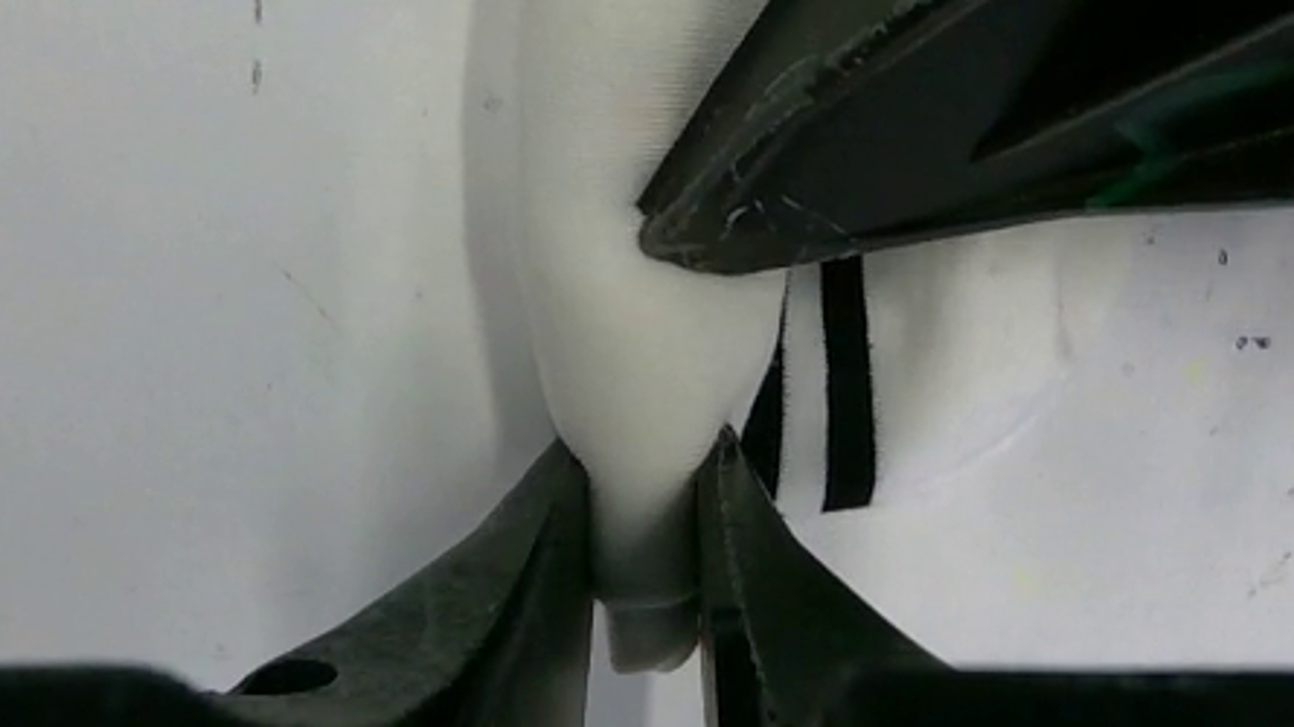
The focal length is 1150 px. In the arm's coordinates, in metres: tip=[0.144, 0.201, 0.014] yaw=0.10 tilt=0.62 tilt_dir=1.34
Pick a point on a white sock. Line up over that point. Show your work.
White sock: pixel (623, 213)
Going straight down, the gripper lands at: (645, 461)
Offset right in the image ≈ -0.005 m
Offset up in the image ≈ 0.037 m
Image right, in the arm's axes = (cos(yaw), sin(yaw)) = (cos(0.10), sin(0.10)) = (0.995, 0.100)
Image up, in the arm's axes = (-sin(yaw), cos(yaw)) = (-0.100, 0.995)
Move = offset right * image right + offset up * image up = -0.005 * (0.995, 0.100) + 0.037 * (-0.100, 0.995) = (-0.009, 0.036) m
Target = tip + move = (0.144, 0.201) + (-0.009, 0.036) = (0.135, 0.237) m
Distance to move = sqrt((-0.009)^2 + 0.036^2) = 0.037 m
Already lined up (within 0.02 m)? 0.037 >= 0.02, so no
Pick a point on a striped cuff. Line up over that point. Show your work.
Striped cuff: pixel (841, 385)
Going straight down, the gripper lands at: (645, 461)
Offset right in the image ≈ 0.029 m
Offset up in the image ≈ 0.006 m
Image right, in the arm's axes = (cos(yaw), sin(yaw)) = (cos(0.10), sin(0.10)) = (0.995, 0.100)
Image up, in the arm's axes = (-sin(yaw), cos(yaw)) = (-0.100, 0.995)
Move = offset right * image right + offset up * image up = 0.029 * (0.995, 0.100) + 0.006 * (-0.100, 0.995) = (0.028, 0.009) m
Target = tip + move = (0.144, 0.201) + (0.028, 0.009) = (0.172, 0.210) m
Distance to move = sqrt(0.028^2 + 0.009^2) = 0.029 m
Already lined up (within 0.02 m)? 0.029 >= 0.02, so no
